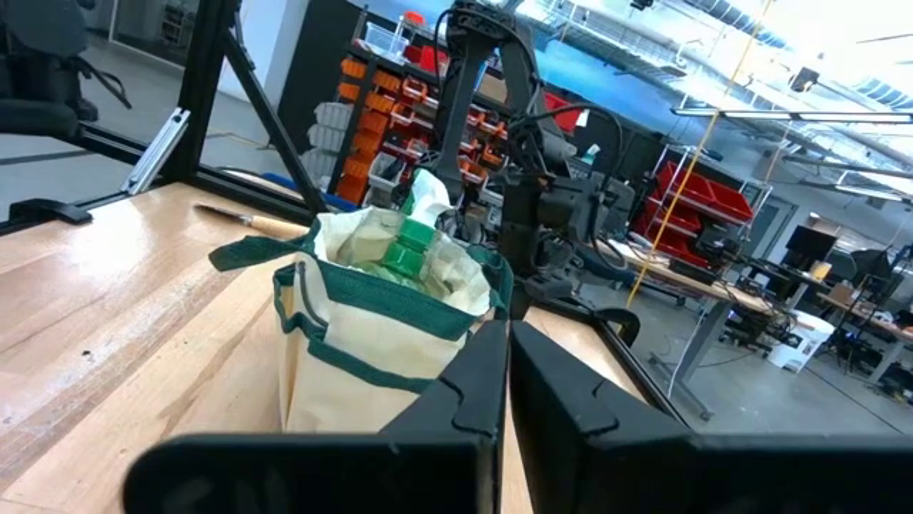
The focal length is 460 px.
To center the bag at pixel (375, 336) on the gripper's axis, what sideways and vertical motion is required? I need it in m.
It's 0.055 m to the left and 0.067 m down.
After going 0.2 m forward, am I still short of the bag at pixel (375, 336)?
no
